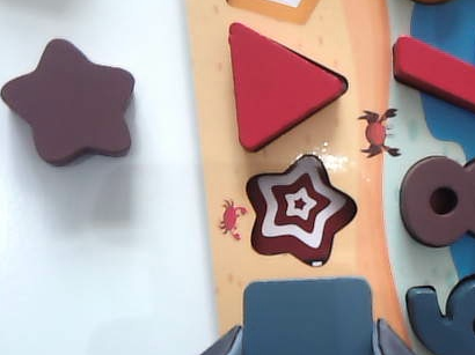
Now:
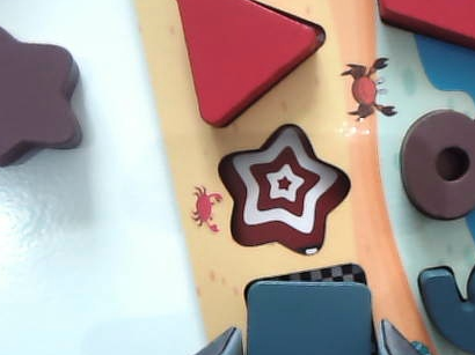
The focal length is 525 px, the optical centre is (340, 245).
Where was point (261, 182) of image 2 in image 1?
[280, 200]
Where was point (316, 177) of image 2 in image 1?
[328, 201]
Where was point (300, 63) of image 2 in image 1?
[325, 105]
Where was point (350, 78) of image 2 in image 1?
[365, 122]
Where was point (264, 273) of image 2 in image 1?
[274, 279]
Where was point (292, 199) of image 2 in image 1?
[305, 218]
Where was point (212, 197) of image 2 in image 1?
[238, 209]
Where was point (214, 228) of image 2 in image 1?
[237, 236]
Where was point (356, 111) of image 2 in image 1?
[367, 149]
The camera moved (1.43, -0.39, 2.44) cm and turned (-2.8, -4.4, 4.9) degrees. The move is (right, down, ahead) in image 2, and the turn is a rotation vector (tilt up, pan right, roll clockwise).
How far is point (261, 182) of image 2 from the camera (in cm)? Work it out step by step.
Match in image 1: (280, 200)
Lens distortion: small
Corrected for the turn = (280, 200) rotated by (2.8, 4.4, -4.9) degrees = (316, 178)
Shift in x = 316 − 261 = 55 px
Pixels from centre = 316 − 340 = -24 px
Depth = (focal length × move right − pixels from centre × move ahead) / shift = (525 × 1.43 − (-24) × 2.44) / 55 = (750.75 − (-58.56)) / 55 = 809.31 / 55 = 14.7 cm
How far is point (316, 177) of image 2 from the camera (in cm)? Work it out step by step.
Match in image 1: (328, 201)
Lens distortion: small
Corrected for the turn = (328, 201) rotated by (2.8, 4.4, -4.9) degrees = (364, 174)
Shift in x = 364 − 316 = 48 px
Pixels from centre = 364 − 340 = 24 px
Depth = (focal length × move right − pixels from centre × move ahead) / shift = (525 × 1.43 − 24 × 2.44) / 48 = (750.75 − 58.56) / 48 = 692.19 / 48 = 14.4 cm
